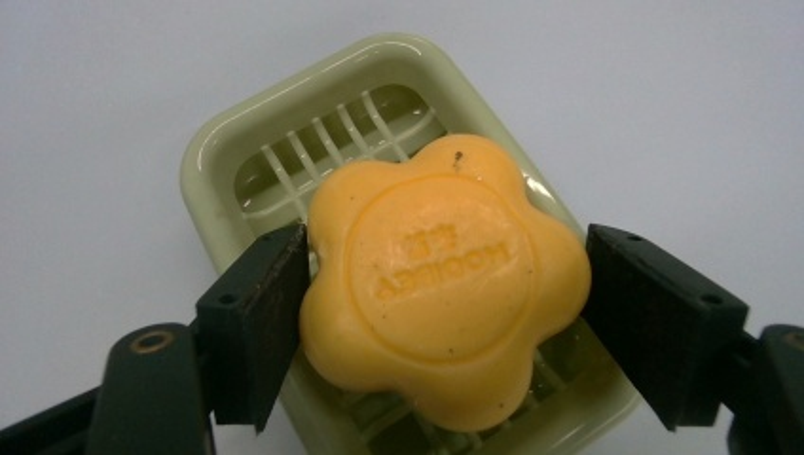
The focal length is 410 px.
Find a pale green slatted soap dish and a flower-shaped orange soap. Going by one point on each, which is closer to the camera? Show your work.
Pale green slatted soap dish: pixel (385, 97), depth ≈ 13.3 cm
Flower-shaped orange soap: pixel (450, 283), depth ≈ 7.0 cm
Compare the depths: 7.0 < 13.3
Answer: flower-shaped orange soap
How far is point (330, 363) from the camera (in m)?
0.07
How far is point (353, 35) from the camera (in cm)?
16.0
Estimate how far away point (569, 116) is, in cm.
15.0
